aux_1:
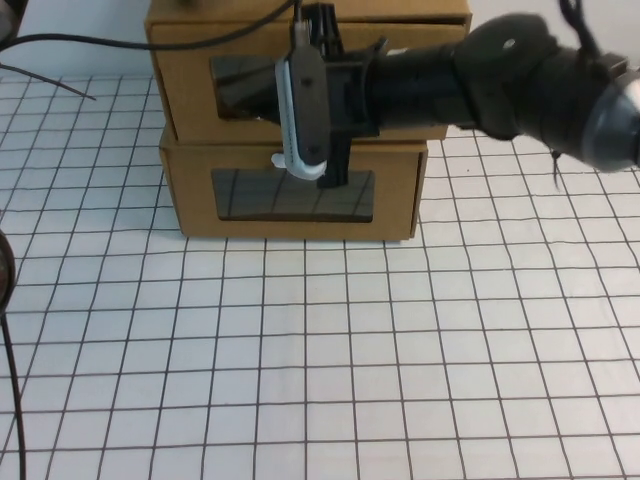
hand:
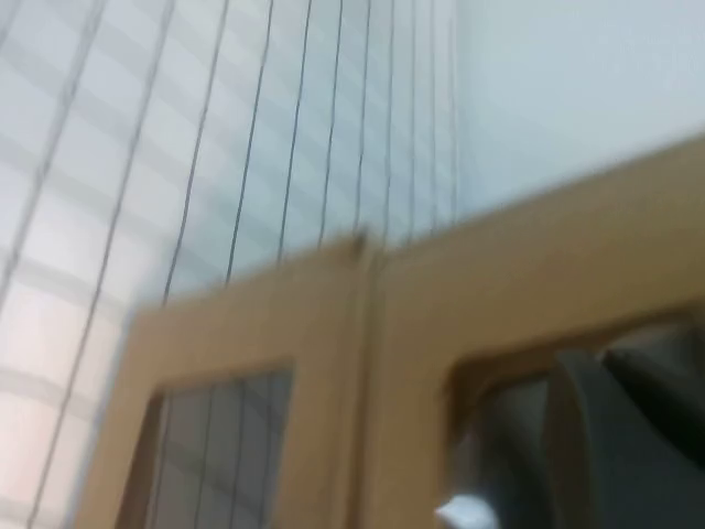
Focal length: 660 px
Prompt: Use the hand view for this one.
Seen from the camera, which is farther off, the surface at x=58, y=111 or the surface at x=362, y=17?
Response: the surface at x=362, y=17

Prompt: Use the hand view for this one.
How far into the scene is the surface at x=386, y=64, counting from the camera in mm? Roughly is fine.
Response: ~649 mm

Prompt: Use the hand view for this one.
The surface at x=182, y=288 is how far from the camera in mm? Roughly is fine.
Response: ~361 mm

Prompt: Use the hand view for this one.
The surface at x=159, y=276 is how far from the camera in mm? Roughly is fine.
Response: ~353 mm

